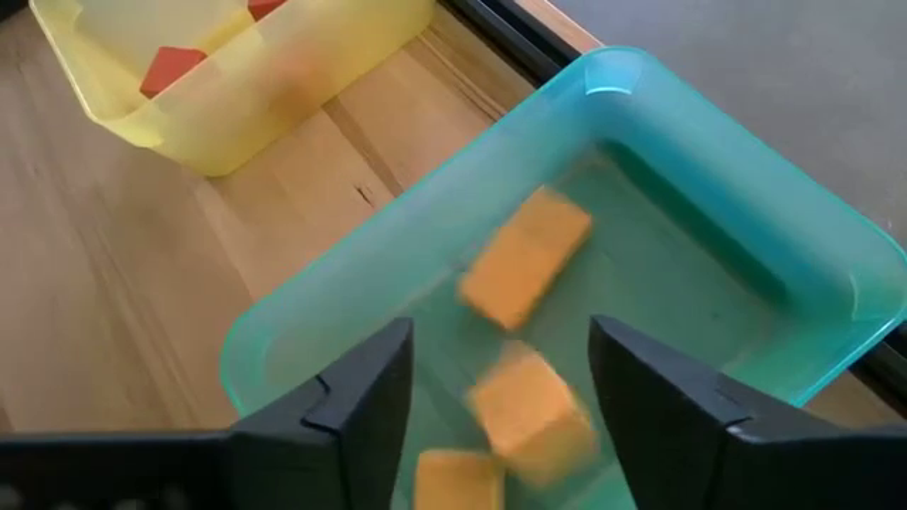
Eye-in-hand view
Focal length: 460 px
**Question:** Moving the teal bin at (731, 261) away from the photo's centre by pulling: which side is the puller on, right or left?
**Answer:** right

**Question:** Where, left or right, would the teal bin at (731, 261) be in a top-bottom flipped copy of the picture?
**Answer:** right

